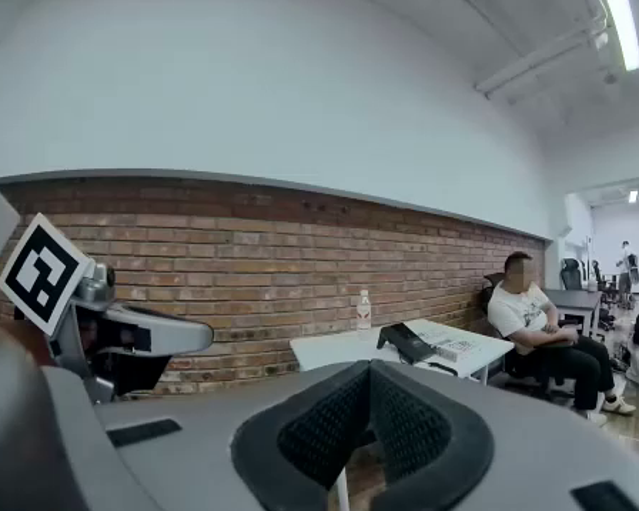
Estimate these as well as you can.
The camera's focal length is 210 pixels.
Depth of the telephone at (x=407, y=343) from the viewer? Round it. 71 cm.
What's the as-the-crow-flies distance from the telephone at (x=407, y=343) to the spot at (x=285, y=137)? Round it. 97 cm.
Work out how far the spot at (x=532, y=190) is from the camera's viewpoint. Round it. 165 cm.
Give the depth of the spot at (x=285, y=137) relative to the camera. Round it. 89 cm.
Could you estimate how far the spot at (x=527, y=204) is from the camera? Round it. 157 cm.
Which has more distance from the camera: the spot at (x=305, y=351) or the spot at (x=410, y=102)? The spot at (x=410, y=102).
